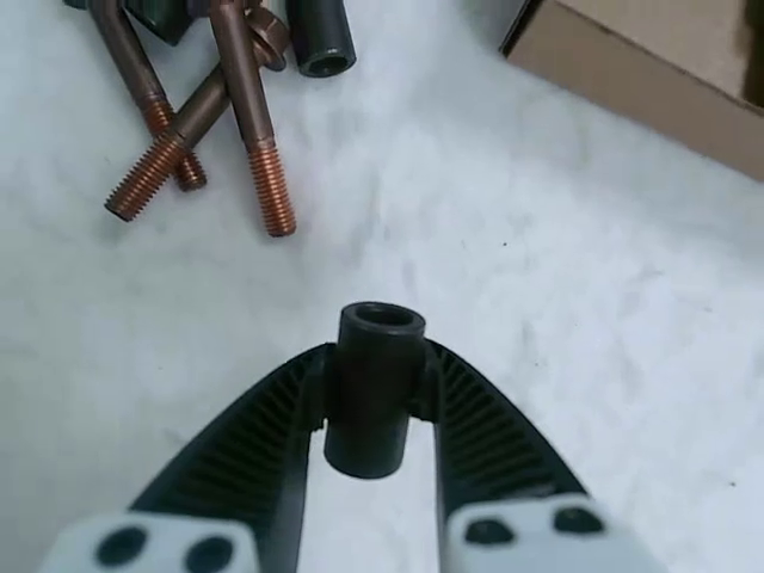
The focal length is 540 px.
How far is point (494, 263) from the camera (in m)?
0.177
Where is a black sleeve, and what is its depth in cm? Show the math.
Position in the image: (373, 412)
Edge pixels: (379, 478), (382, 304)
Size in the image = sqrt((382 - 379)^2 + (478 - 304)^2) = 174 px
Actual size: about 4.0 cm
Depth = focal length * actual size / size in the image = 540 * 4.0 / 174 = 12.4 cm
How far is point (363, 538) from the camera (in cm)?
17.6
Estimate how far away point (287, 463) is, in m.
0.092
